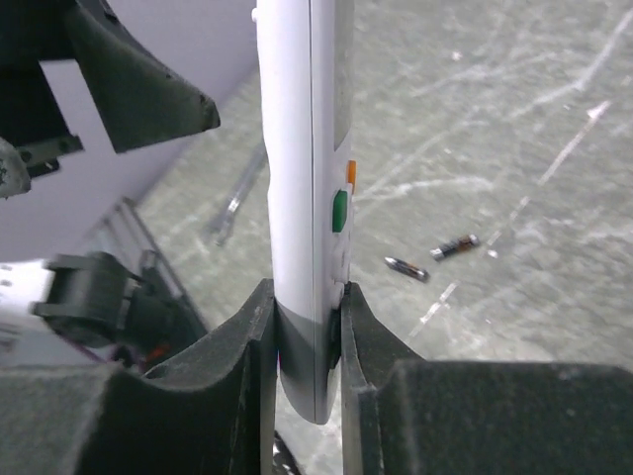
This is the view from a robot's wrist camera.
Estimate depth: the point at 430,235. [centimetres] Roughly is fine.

That's 41 centimetres.

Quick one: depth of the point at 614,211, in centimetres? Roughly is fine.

About 34 centimetres from the camera.

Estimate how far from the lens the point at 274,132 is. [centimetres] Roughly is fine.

I'd say 10 centimetres.

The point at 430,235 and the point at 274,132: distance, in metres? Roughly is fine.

Around 0.34 metres.

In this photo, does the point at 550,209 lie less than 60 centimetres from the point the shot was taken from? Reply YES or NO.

YES

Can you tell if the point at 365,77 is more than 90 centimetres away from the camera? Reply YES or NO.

NO

